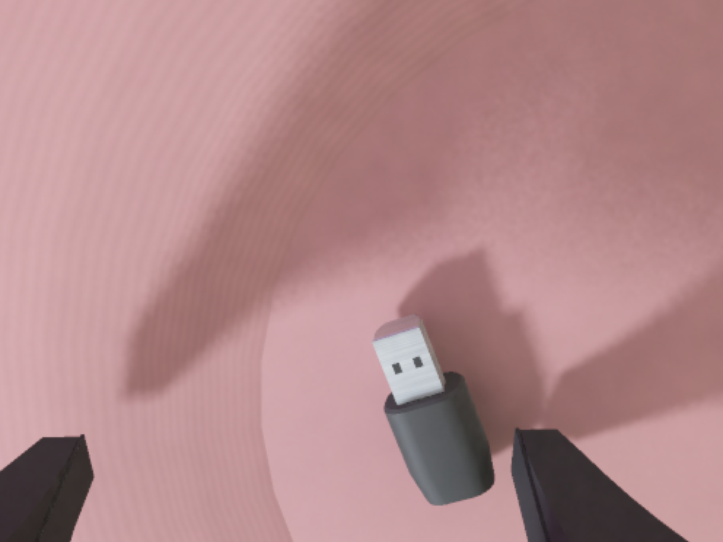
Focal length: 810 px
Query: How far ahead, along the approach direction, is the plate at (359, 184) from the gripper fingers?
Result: 0.7 inches
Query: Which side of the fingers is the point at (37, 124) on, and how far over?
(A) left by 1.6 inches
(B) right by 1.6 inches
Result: (A) left by 1.6 inches
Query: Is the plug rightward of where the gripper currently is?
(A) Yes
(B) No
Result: (A) Yes
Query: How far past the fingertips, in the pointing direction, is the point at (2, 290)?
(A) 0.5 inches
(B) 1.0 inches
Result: (A) 0.5 inches
